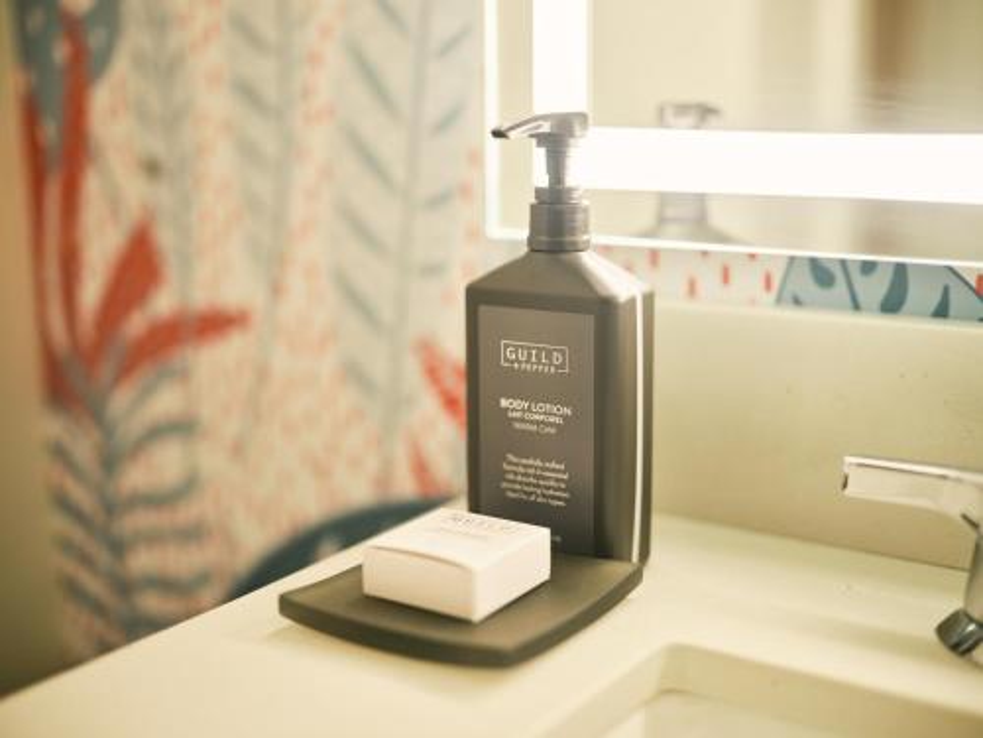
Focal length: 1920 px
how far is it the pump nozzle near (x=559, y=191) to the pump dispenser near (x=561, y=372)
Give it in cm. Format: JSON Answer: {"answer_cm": 7.9}
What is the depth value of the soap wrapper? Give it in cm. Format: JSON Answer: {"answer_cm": 77.1}
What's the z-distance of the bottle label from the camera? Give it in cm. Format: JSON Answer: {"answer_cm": 84.9}
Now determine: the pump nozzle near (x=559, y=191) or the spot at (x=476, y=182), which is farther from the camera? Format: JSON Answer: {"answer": "spot at (x=476, y=182)"}
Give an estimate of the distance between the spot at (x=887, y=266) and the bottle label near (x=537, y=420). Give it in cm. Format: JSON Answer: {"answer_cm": 18.5}
